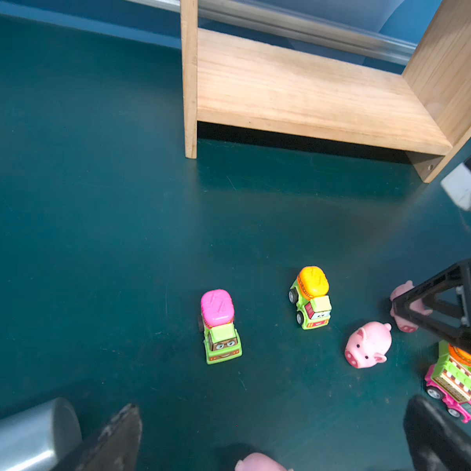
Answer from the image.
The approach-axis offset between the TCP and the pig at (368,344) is 12 cm.
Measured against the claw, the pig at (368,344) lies right.
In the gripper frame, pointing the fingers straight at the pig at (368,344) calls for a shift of 9 cm to the right and 8 cm down.
